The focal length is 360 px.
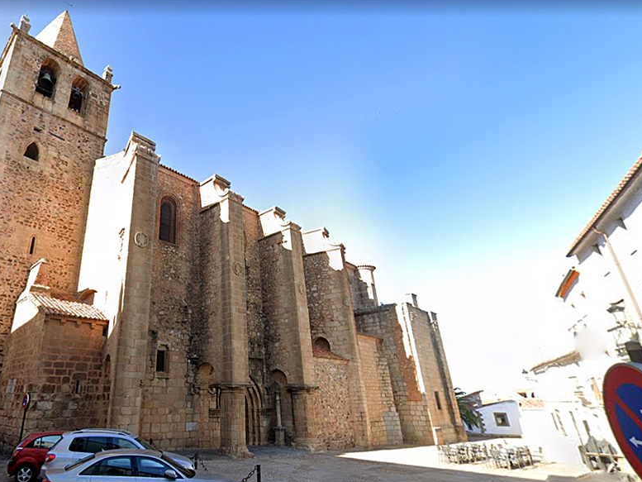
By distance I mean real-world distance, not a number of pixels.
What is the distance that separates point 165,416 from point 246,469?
3.66 m

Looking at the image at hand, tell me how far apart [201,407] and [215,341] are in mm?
2291

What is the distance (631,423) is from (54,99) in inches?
842

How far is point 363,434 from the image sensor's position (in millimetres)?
15770

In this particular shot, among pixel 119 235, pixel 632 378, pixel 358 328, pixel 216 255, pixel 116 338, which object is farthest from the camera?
pixel 358 328

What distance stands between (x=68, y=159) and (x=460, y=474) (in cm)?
1924

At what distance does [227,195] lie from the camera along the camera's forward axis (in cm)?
1478

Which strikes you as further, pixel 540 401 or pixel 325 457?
pixel 540 401

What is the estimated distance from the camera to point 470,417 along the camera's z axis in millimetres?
33743

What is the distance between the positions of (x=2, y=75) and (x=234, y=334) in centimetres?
1597

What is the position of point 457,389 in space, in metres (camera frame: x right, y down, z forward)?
(14.10, 16.00, 41.08)

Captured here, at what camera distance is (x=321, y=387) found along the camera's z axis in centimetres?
1546

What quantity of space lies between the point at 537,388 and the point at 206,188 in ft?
64.1

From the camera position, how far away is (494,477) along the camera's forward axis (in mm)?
10614

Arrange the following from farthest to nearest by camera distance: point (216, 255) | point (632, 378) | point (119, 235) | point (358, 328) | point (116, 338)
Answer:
point (358, 328), point (216, 255), point (119, 235), point (116, 338), point (632, 378)

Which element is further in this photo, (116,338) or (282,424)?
(282,424)

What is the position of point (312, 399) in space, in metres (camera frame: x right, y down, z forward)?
(-0.45, 6.24, 14.18)

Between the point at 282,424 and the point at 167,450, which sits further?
the point at 282,424

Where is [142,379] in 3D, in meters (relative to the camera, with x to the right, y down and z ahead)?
(-5.21, 4.00, 9.73)

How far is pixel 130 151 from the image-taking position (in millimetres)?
13171

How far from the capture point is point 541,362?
17335mm

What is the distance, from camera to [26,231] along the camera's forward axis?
1283 cm

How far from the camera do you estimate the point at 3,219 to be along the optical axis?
1226cm
